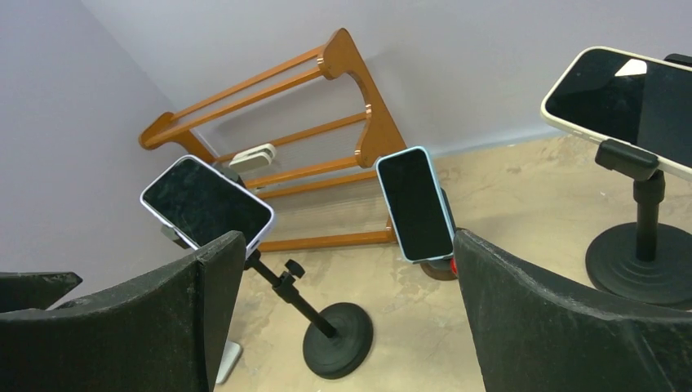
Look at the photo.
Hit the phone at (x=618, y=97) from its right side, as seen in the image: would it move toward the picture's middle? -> Yes
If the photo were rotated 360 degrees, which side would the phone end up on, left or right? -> Right
